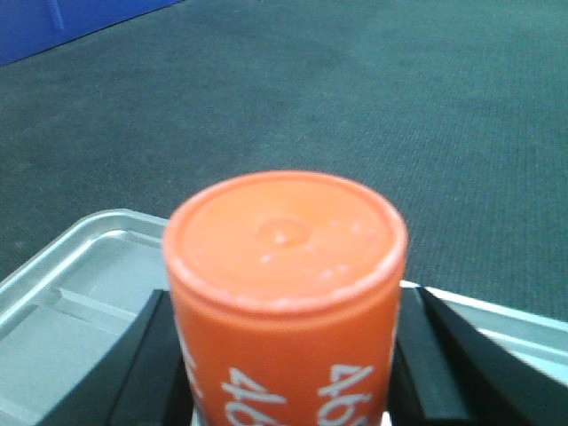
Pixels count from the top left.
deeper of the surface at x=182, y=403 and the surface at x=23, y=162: the surface at x=23, y=162
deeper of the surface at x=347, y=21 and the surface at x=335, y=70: the surface at x=347, y=21
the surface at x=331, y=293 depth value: 6.3 cm
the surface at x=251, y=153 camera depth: 26.6 cm
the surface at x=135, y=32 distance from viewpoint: 47.8 cm
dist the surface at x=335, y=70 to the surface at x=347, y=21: 16.5 cm
